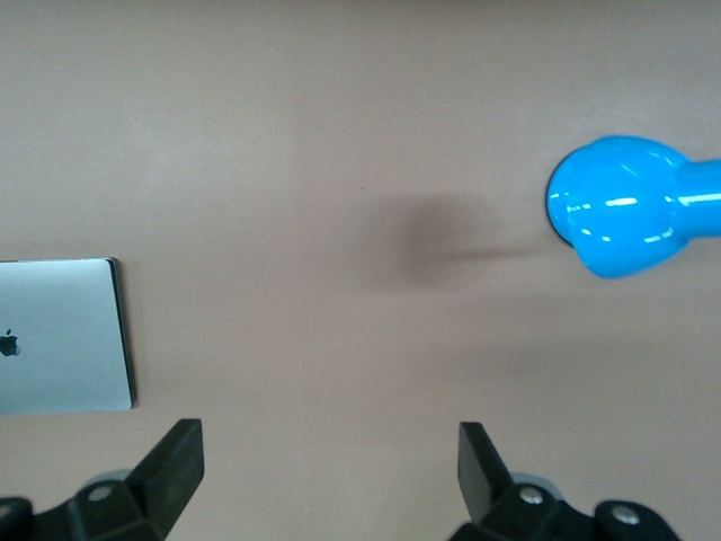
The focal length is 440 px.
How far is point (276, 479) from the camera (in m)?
0.62
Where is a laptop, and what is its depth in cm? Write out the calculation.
Pixel: (63, 360)
Edge pixels: (61, 260), (66, 411)
Size in the image = sqrt((66 - 61)**2 + (411 - 260)**2) = 151 px
Physical size ~ 21.0 cm
Distance from the camera = focal length * physical size / size in the image = 440 * 21.0 / 151 = 61.2 cm
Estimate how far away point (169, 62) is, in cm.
53.6
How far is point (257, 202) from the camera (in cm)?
56.3
